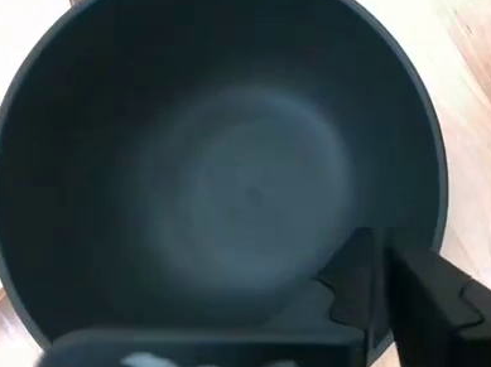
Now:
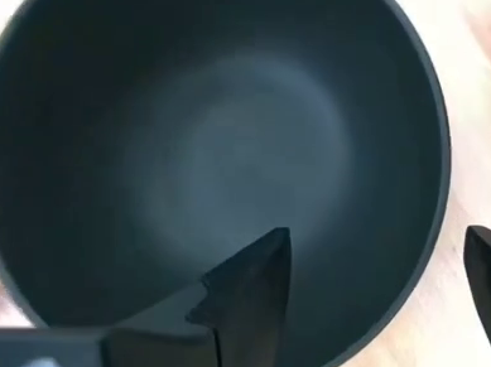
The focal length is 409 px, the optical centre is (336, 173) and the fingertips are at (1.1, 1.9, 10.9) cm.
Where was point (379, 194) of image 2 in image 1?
[379, 222]
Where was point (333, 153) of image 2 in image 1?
[335, 179]
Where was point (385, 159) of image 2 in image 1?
[385, 187]
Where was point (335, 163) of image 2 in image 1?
[336, 189]
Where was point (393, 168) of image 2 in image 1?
[392, 197]
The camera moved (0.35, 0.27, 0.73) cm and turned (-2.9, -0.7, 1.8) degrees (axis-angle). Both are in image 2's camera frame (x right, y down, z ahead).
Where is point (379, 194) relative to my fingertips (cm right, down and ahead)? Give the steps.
Same point in image 1: (379, 222)
Lens distortion: small
Corrected for the turn = (379, 222) rotated by (2.9, 0.7, -1.8) degrees = (385, 200)
Disparity in x = 385 - 379 = 6 px, too small to triangulate
Estimated depth ≈ 16.7 cm
Right of the camera = (x - centre x) × depth / focal length = (379 - 336) × 16.7 / 409 = 1.8 cm
Down from the camera = (y - centre y) × depth / focal length = (194 - 173) × 16.7 / 409 = 0.9 cm
Offset = (right, down, depth) - fingertips = (1.8, 0.9, 16.7) - (1.1, 1.9, 10.9) = (0.7, -1.0, 5.8) cm
Between the fingers? no
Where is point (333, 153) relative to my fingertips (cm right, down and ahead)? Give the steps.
Same point in image 1: (335, 179)
Lens distortion: small
Corrected for the turn = (335, 179) rotated by (2.9, 0.7, -1.8) degrees = (340, 158)
Disparity in x = 340 - 333 = 7 px, too small to triangulate
Estimated depth ≈ 18.4 cm
Right of the camera = (x - centre x) × depth / focal length = (333 - 336) × 18.4 / 409 = -0.1 cm
Down from the camera = (y - centre y) × depth / focal length = (153 - 173) × 18.4 / 409 = -0.9 cm
Offset = (right, down, depth) - fingertips = (-0.1, -0.9, 18.4) - (1.1, 1.9, 10.9) = (-1.2, -2.8, 7.5) cm
Between the fingers? no
